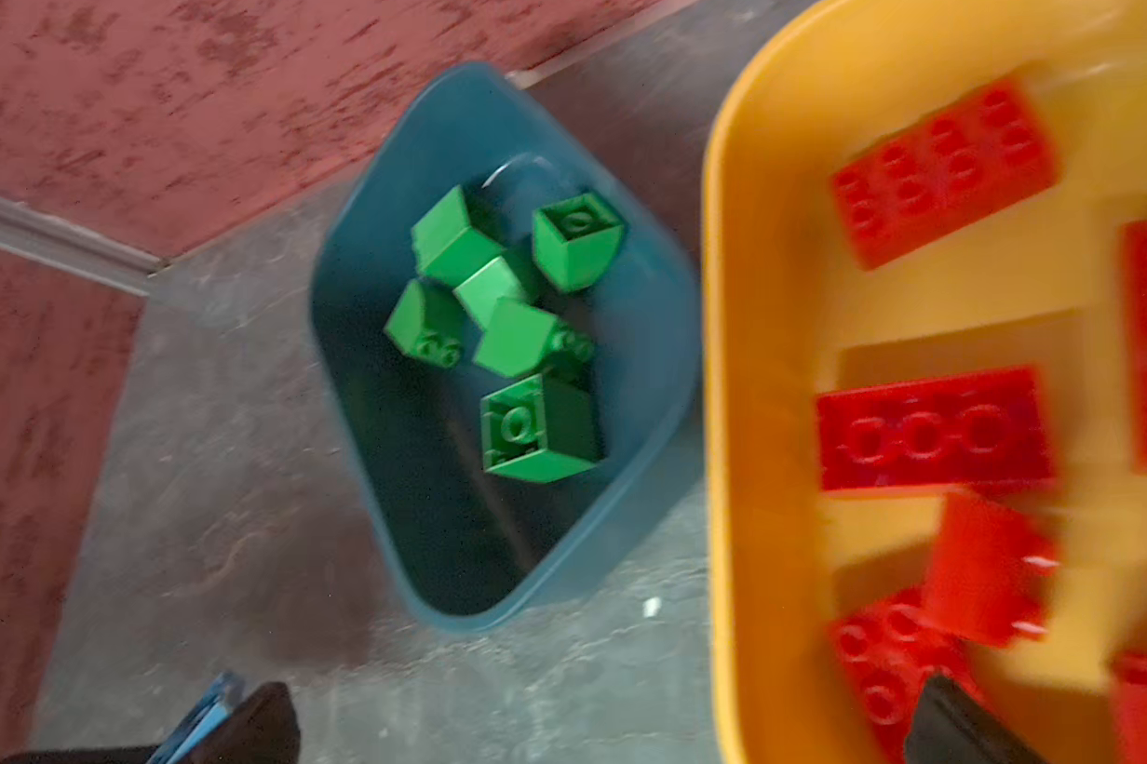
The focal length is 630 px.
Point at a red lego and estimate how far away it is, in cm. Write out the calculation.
Location: (918, 436)
Edges: (925, 380), (939, 489)
Size in the image = √((939 − 925)² + (489 − 380)²) = 110 px
True size ≈ 3.2 cm
Depth = focal length × true size / size in the image = 630 × 3.2 / 110 = 18.3 cm
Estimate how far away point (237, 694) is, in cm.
26.5
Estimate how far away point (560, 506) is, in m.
0.29
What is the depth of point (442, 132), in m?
0.35
